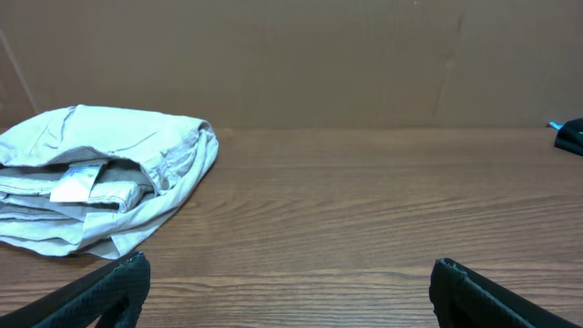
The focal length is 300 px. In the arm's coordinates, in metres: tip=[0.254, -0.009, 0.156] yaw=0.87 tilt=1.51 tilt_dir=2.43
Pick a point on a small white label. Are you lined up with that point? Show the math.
Small white label: at (71, 190)
Going straight down, the gripper lands: below the picture
Gap right in the picture ≈ -0.245 m
Gap up in the picture ≈ 0.208 m
Picture right, in the arm's axes = (cos(yaw), sin(yaw)) = (cos(0.87), sin(0.87)) = (0.645, 0.764)
Picture up, in the arm's axes = (-sin(yaw), cos(yaw)) = (-0.764, 0.645)
Move = gap right · picture right + gap up · picture up = -0.245 · (0.645, 0.764) + 0.208 · (-0.764, 0.645) = (-0.317, -0.053) m
Target = tip + move = (0.254, -0.009) + (-0.317, -0.053) = (-0.063, -0.062) m
Distance to move = √((-0.317)² + (-0.053)²) = 0.321 m
Lined up (within 0.02 m)? 0.321 ≥ 0.02, so no
